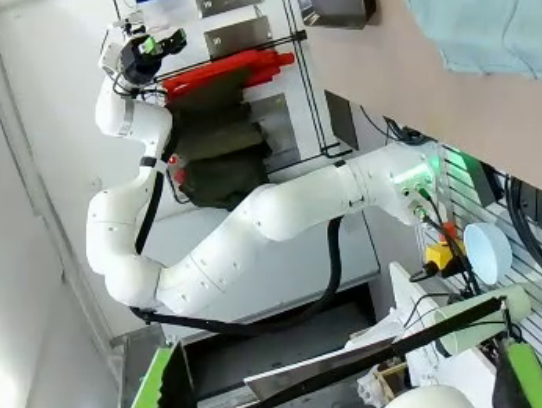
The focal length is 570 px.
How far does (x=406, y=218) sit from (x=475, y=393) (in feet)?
1.36

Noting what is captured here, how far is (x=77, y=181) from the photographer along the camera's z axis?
412.1 cm

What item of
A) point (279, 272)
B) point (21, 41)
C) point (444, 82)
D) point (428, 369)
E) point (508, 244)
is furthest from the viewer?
point (279, 272)

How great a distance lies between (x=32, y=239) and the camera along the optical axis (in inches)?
146.19

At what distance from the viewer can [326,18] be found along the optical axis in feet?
3.42

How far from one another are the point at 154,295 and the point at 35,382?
2413 mm

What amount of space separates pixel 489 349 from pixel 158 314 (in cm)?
71.0

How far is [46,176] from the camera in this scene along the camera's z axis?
4.05 metres

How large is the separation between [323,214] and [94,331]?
363.8cm

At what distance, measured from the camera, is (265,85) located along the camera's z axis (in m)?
4.50

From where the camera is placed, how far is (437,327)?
2.747 ft

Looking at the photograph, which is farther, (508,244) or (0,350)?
(0,350)

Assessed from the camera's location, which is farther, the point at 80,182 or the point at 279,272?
the point at 279,272

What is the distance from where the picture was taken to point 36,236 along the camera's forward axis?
3785 mm

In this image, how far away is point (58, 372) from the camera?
3.47 m

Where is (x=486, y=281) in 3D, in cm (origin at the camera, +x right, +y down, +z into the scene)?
(37.8, 13.8, 94.3)

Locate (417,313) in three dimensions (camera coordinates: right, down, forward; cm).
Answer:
(35.8, 27.0, 134.8)

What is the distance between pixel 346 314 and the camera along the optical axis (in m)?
5.62

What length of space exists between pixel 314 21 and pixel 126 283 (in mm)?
682

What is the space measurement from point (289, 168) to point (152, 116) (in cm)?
348.2

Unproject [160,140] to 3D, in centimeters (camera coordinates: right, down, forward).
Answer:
(-26.0, -14.7, 130.8)

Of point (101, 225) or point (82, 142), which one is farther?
point (82, 142)

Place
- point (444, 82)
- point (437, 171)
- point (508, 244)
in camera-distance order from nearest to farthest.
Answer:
1. point (444, 82)
2. point (508, 244)
3. point (437, 171)
